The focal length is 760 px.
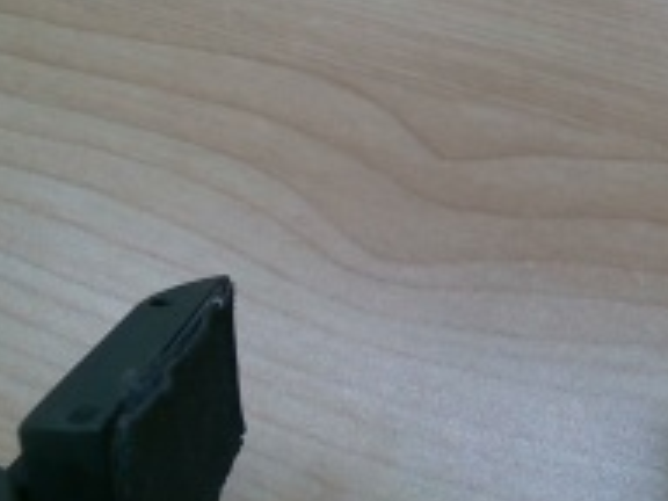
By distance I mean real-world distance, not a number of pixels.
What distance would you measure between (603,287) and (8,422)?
0.351ft

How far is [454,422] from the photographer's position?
0.122m

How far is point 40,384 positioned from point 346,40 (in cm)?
9.3

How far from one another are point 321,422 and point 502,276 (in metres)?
0.041

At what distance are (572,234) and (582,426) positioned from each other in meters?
0.036

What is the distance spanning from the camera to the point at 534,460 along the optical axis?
11.6cm

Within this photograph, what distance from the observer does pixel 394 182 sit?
5.82 inches

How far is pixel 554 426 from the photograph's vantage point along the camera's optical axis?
118 millimetres

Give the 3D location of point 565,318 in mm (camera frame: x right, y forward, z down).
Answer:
(40, 127, 12)

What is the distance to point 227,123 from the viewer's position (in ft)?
0.534

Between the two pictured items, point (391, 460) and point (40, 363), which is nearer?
point (391, 460)

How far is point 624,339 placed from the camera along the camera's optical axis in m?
0.123

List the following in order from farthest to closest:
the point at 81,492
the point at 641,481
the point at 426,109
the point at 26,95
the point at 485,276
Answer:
the point at 26,95 → the point at 426,109 → the point at 485,276 → the point at 641,481 → the point at 81,492

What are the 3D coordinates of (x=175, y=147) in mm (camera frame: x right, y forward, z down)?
(-32, 162, -21)

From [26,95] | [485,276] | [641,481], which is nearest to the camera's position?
[641,481]

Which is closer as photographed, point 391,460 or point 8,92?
point 391,460

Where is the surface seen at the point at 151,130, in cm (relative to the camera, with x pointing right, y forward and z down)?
(-3.7, 16.6, -2.5)

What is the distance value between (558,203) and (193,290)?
0.244 feet

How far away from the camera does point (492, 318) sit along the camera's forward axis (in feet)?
0.425

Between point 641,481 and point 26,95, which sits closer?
point 641,481

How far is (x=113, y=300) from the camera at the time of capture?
14.7 centimetres

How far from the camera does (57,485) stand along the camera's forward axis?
0.222 ft

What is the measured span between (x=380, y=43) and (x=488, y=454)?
9.2 centimetres
